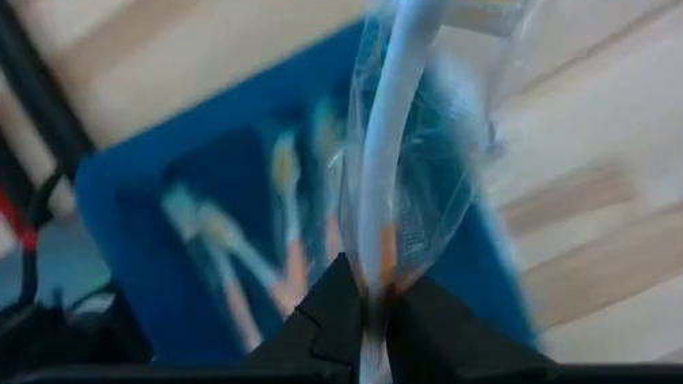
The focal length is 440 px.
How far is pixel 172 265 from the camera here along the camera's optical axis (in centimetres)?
26.7

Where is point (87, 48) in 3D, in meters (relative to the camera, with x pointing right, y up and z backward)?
(-0.161, 0.091, -0.273)

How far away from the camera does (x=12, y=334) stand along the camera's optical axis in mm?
178

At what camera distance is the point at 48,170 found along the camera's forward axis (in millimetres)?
279

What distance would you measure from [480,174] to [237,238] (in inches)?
5.95

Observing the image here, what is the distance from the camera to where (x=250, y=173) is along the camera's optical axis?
0.265 m

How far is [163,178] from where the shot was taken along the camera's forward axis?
0.860 feet

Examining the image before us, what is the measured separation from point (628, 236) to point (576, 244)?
29mm

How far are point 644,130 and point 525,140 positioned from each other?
66 mm

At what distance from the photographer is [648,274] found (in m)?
0.265

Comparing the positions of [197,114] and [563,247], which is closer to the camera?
[197,114]

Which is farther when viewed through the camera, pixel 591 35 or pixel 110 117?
pixel 110 117

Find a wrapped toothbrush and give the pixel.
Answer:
(401,125)

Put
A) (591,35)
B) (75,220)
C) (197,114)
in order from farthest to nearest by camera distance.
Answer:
(75,220), (591,35), (197,114)

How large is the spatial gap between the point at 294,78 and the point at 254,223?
0.315 ft

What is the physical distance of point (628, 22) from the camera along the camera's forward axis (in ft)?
0.800

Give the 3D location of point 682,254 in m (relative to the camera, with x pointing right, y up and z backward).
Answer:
(0.201, -0.037, -0.261)

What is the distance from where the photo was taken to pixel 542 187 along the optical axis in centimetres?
26.2
